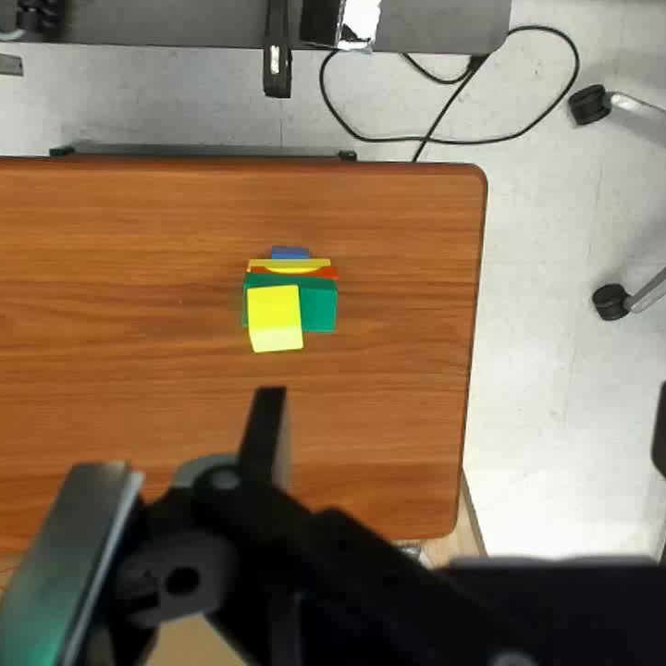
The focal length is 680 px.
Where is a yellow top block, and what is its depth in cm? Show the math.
Position in the image: (272, 302)
Edge pixels: (271, 287), (277, 351)
Apparent span = sqrt((277 - 271)^2 + (351 - 287)^2) = 64 px
True span ≈ 3.6 cm
Depth = focal length * true span / apparent span = 680 * 3.6 / 64 = 38.2 cm
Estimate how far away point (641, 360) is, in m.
1.38
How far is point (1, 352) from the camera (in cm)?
54.0
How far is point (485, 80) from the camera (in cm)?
118.3
